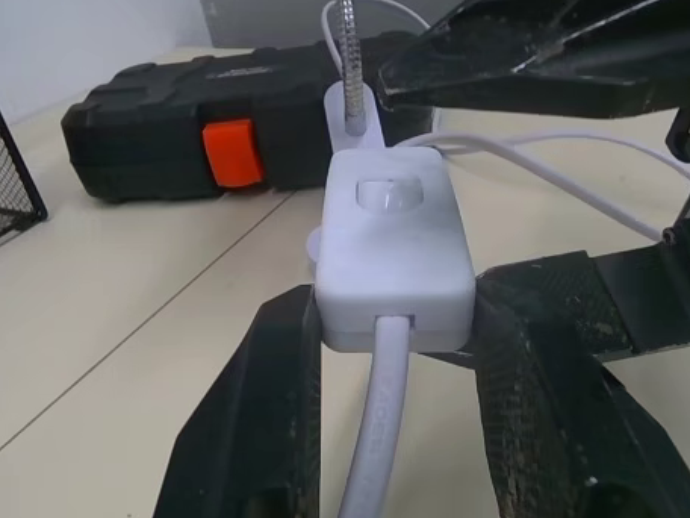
point (x=303, y=102) camera distance: 13.6 in
sensor-to-point (x=528, y=424) distance: 2.7 in
point (x=303, y=102) ↔ point (x=530, y=497) distance: 12.0 in
point (x=530, y=497) depth from viewpoint: 2.7 in
lens-to-point (x=71, y=367) distance: 10.9 in
point (x=247, y=355) distance from lens: 3.0 in
Euclidean point (x=106, y=90)–point (x=247, y=355): 15.4 in
